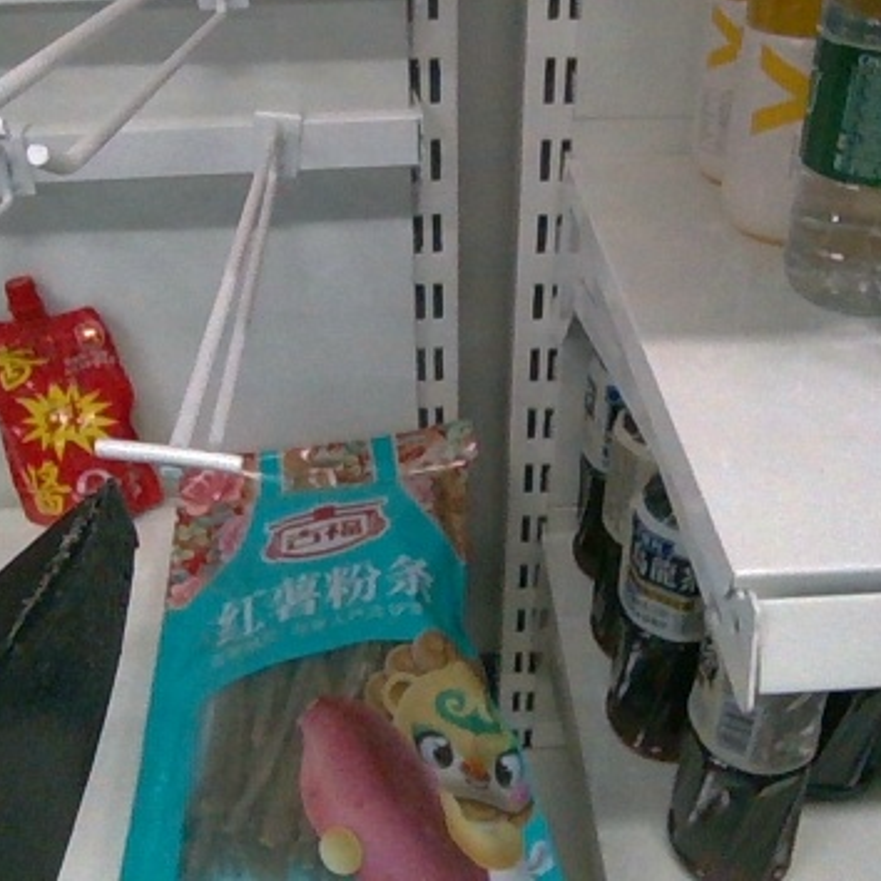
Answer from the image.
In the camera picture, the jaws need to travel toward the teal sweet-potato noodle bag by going down.
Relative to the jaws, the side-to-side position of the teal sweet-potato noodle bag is 61 mm left.
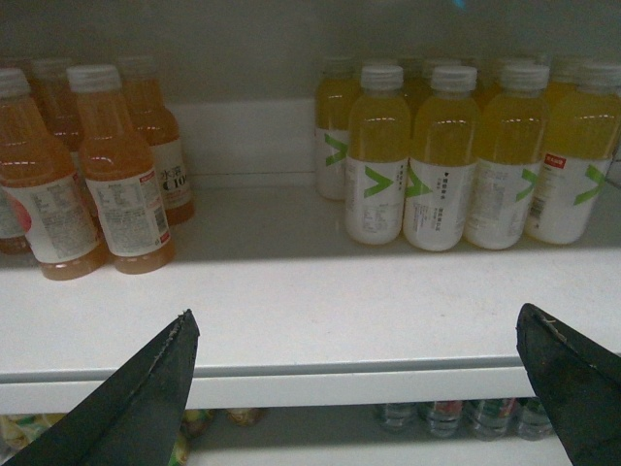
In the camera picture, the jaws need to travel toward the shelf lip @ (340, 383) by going down.
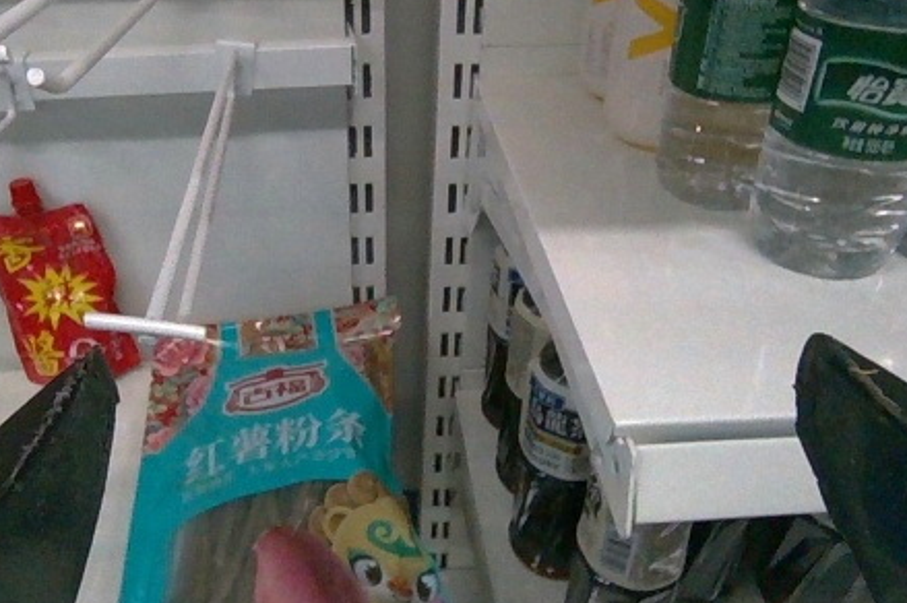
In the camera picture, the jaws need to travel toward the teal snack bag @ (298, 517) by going down.
